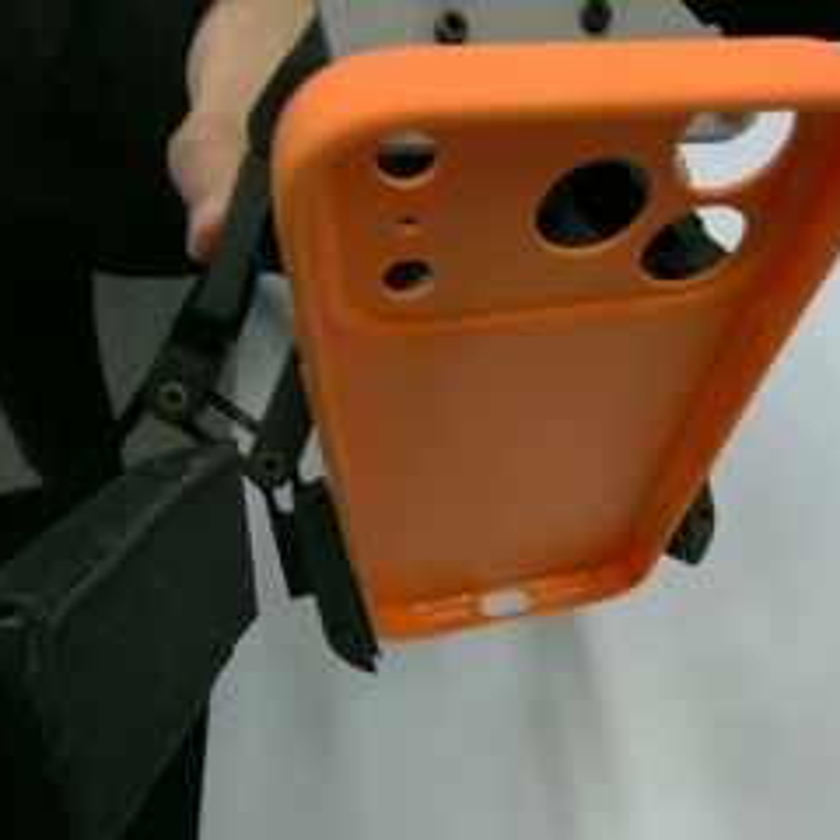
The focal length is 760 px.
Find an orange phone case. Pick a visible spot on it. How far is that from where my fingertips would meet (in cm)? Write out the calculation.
Where the fingertips would meet: pixel (591, 463), depth: about 11.2 cm
Orange phone case: pixel (533, 376), depth: about 12.6 cm
Forward = object depth - fingertip depth = 12.6 - 11.2 = 1.4 cm
Right of the fingertips: about -0.8 cm
Down from the fingertips: about -1.4 cm
Straight-line distance = sqrt(forward^2 + right^2 + down^2) = sqrt(1.4^2 + (-0.8)^2 + (-1.4)^2) = 2.1 cm
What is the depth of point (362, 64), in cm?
7.6
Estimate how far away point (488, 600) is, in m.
0.198
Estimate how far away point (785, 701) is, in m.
0.244
